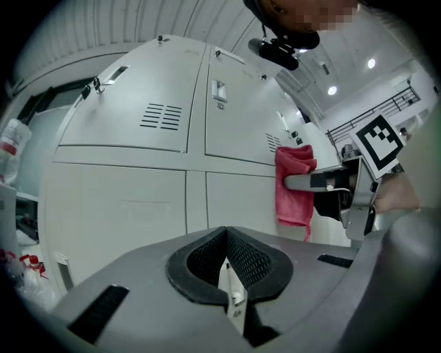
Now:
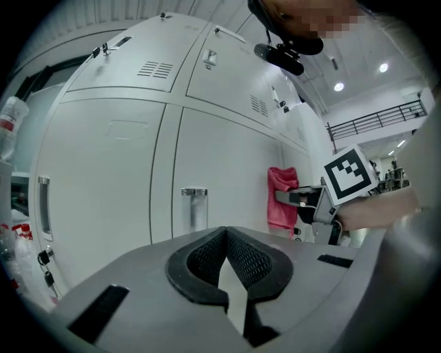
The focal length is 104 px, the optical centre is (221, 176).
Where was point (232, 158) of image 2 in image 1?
[259, 219]
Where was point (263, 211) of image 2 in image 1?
hidden
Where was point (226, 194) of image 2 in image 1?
hidden
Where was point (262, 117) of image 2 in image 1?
hidden
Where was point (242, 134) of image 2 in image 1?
[265, 188]
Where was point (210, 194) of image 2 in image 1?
hidden
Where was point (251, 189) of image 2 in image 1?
hidden
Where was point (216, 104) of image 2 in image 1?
[237, 158]
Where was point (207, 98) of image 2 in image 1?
[227, 152]
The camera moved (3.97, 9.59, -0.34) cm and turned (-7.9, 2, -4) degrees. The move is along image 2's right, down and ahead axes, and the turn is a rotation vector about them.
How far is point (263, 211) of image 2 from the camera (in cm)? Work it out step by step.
Match in image 1: hidden, so can't triangulate
Depth ≈ 22.5 cm
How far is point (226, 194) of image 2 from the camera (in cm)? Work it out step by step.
Match in image 1: hidden, so can't triangulate
Depth ≈ 18.4 cm
